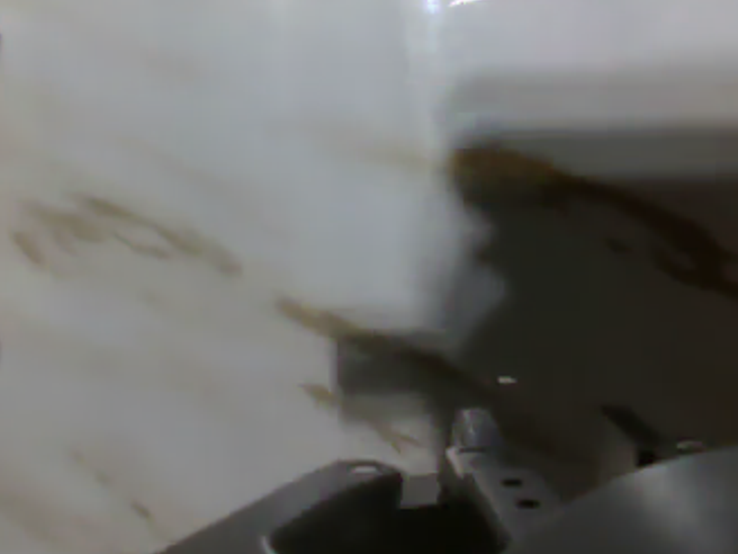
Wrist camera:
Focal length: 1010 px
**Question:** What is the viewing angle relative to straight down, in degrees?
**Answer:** ~15°

